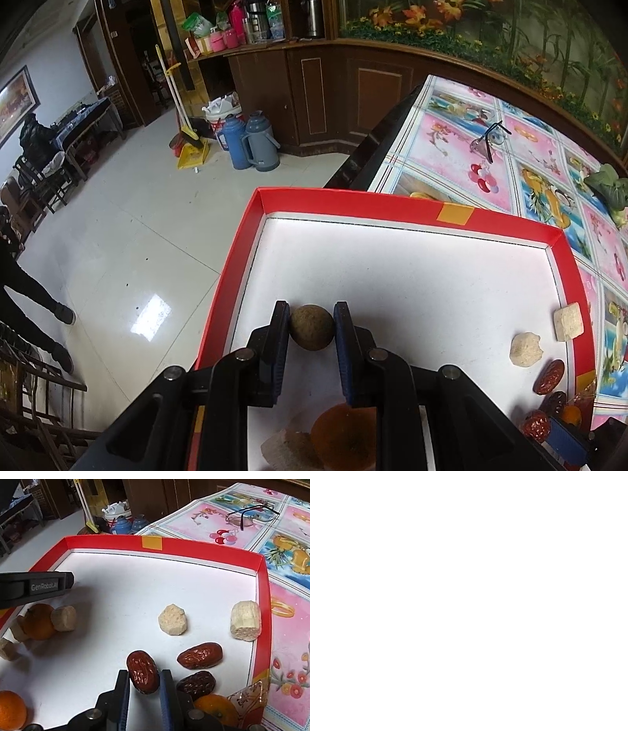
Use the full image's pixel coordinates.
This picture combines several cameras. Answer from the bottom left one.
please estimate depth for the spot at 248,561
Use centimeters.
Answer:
18.7 cm.
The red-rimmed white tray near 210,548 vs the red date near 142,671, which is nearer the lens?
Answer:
The red date.
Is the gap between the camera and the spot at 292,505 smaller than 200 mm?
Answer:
No.
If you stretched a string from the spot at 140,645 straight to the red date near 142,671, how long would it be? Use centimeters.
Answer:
4.6 cm.
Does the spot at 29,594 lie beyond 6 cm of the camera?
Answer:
Yes.
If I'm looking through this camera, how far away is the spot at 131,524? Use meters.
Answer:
1.470 m.
